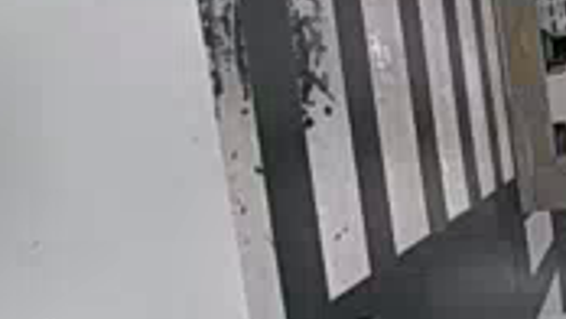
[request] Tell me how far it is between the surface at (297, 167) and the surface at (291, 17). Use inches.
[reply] It's about 21.1 inches.
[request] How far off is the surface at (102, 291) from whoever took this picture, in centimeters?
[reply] Roughly 51.5 centimeters from the viewpoint.
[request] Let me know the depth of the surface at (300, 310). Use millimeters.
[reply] It's about 2348 millimeters away.
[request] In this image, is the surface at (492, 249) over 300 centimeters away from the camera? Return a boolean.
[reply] True
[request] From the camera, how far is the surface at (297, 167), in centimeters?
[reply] 245.0 centimeters from the camera.
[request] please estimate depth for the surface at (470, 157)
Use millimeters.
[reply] Somewhere near 4700 millimeters.
